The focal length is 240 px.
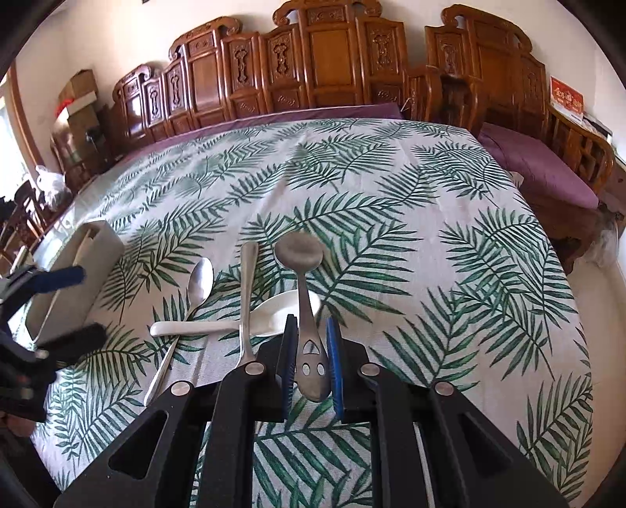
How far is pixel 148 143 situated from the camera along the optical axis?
1.242m

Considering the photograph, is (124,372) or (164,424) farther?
(124,372)

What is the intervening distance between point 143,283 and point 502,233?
0.398m

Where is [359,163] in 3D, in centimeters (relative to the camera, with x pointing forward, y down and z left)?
(31.3, -14.1, -6.7)

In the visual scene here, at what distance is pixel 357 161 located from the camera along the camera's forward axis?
0.317m

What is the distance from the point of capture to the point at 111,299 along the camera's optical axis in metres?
0.214

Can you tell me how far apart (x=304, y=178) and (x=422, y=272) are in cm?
19.4

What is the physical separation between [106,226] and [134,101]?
168.6cm

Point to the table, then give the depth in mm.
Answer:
(430,235), 210 mm

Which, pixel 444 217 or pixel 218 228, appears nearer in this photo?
pixel 444 217

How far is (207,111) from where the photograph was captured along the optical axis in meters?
1.063

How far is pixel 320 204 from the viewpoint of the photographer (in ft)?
0.857

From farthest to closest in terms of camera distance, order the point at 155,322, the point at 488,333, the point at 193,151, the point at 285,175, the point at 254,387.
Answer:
the point at 193,151 → the point at 285,175 → the point at 155,322 → the point at 488,333 → the point at 254,387

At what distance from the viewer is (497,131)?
2.038ft

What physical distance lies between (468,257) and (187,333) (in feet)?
0.835

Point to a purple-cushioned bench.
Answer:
(548, 168)

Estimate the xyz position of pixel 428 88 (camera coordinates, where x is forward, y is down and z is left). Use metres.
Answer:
(0.420, -0.426, -0.284)

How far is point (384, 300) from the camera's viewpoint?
17.4 centimetres

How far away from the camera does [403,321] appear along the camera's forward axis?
0.528 ft

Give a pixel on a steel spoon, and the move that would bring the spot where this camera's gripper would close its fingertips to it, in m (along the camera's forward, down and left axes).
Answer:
(301, 266), offset (0.035, -0.035, 0.008)
